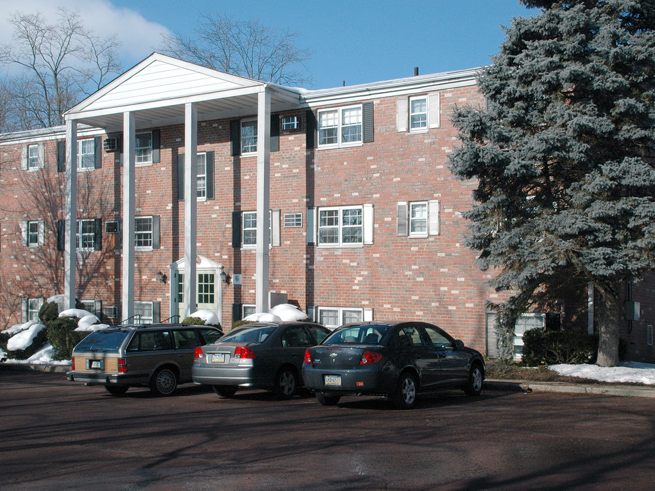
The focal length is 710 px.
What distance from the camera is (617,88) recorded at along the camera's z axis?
47.7ft

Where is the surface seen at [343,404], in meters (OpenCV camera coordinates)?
(0.27, 2.73, 12.14)

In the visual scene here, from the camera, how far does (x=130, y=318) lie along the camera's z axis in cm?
2356

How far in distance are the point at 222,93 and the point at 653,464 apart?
1791 centimetres

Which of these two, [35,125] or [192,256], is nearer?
[192,256]

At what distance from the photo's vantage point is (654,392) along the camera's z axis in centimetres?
1277

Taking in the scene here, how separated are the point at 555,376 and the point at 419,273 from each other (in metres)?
6.35

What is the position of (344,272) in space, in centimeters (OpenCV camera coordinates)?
(51, 83, 2185)

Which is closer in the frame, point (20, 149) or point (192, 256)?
point (192, 256)

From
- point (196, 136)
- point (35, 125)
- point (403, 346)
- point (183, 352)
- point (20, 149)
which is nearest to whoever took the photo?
point (403, 346)

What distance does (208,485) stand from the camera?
6.64m

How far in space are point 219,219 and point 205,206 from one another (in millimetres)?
767

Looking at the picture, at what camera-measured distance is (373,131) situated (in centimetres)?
2154

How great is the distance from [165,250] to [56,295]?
484 cm

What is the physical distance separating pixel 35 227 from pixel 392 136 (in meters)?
15.8

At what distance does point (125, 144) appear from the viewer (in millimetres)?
24425

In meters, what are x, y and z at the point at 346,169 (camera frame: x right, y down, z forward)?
(0.58, -2.36, 21.94)

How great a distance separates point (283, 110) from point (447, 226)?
6791 millimetres

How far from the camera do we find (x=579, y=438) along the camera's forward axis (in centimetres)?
869

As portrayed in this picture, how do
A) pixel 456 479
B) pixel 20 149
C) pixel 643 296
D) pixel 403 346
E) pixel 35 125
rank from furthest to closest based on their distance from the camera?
pixel 35 125, pixel 20 149, pixel 643 296, pixel 403 346, pixel 456 479

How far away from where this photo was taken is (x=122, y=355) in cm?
1339

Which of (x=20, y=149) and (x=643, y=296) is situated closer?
(x=643, y=296)

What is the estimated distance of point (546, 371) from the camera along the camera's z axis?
15.5m
